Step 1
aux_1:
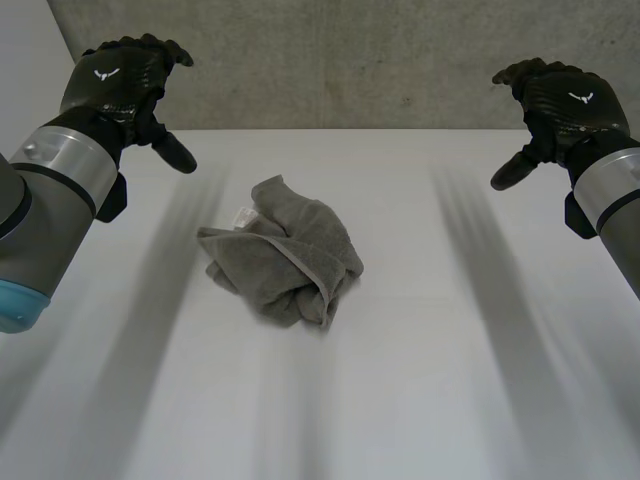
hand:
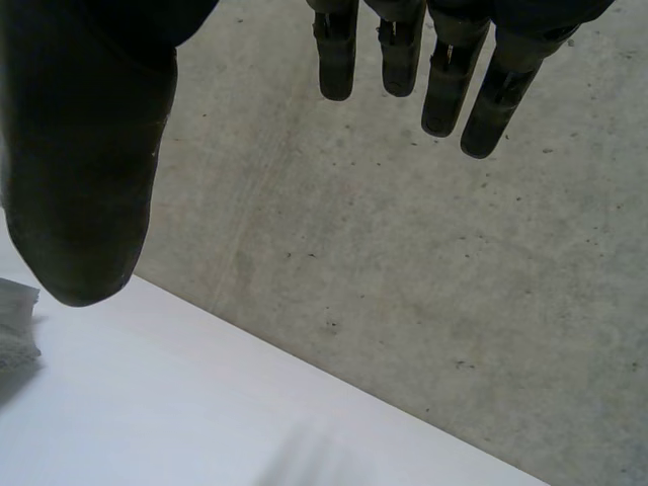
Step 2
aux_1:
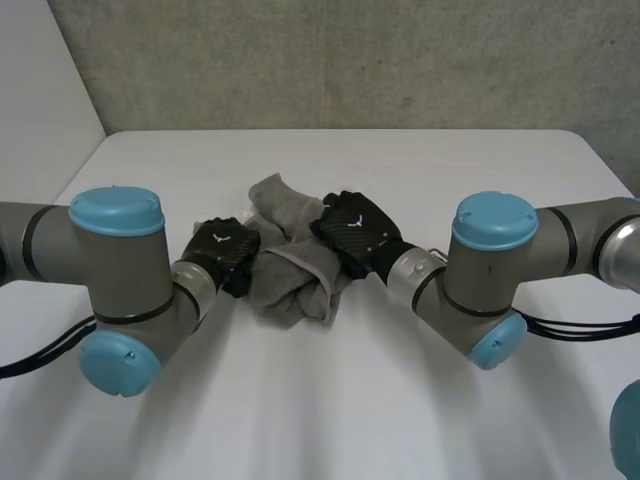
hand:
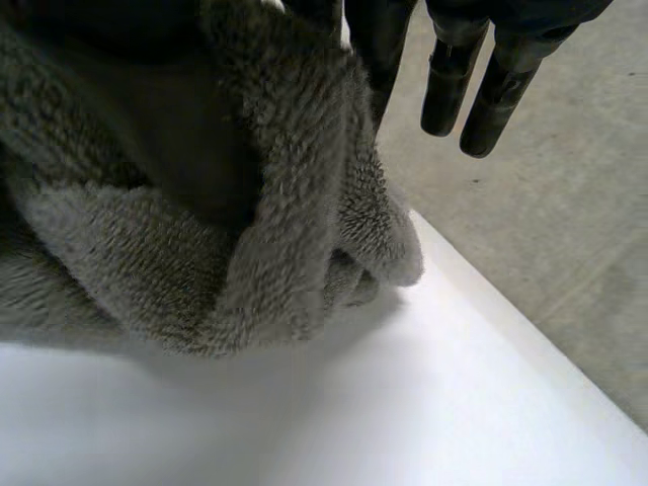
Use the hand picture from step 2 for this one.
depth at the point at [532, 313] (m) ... 0.54
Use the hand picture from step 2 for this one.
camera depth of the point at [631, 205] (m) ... 0.48
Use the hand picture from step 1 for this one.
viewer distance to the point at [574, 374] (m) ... 0.56
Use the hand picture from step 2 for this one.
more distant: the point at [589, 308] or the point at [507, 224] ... point at [507, 224]
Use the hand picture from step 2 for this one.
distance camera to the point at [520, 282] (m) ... 0.55
